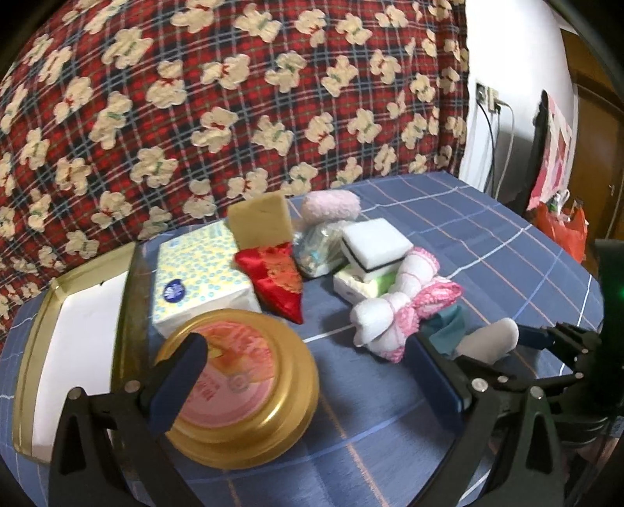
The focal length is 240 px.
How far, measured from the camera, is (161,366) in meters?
0.07

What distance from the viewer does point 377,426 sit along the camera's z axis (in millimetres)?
137

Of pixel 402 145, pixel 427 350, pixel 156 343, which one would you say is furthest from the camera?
pixel 402 145

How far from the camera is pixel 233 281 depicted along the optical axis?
18.9 cm

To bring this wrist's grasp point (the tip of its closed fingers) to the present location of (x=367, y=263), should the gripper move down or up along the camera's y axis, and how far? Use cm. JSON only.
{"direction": "up", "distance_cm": 3.7}

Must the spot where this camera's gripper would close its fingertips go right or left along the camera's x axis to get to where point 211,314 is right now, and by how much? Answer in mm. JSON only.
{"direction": "left", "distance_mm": 68}

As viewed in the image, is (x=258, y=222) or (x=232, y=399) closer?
(x=232, y=399)

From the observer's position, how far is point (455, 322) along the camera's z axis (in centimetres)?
15.9

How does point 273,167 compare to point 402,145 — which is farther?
point 402,145

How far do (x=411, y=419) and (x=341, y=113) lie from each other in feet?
1.52

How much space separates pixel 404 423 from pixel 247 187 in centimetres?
40.5

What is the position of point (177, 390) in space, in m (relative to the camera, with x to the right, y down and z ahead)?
(-0.050, 0.048, 0.074)

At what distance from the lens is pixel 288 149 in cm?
38.4

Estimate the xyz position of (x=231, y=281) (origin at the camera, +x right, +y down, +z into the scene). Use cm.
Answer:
(-6.1, 1.2, 18.9)

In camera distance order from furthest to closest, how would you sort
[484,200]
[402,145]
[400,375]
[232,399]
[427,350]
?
[402,145] → [484,200] → [400,375] → [232,399] → [427,350]

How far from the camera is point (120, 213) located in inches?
11.78

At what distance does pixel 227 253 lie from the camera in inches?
8.57

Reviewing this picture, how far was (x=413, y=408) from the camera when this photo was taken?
0.469 feet

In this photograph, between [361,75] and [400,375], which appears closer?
[400,375]

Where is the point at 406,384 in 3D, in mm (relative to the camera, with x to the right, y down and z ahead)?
(80, 93, 159)

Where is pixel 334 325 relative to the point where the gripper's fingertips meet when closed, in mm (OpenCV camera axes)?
(27, 19, 81)

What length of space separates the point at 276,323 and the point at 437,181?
52.7cm

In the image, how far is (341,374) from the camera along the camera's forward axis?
173mm

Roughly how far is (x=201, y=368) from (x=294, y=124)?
39.4cm

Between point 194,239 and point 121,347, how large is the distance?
141 millimetres

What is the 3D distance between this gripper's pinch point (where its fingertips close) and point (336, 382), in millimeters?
71

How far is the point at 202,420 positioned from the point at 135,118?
14.55 inches
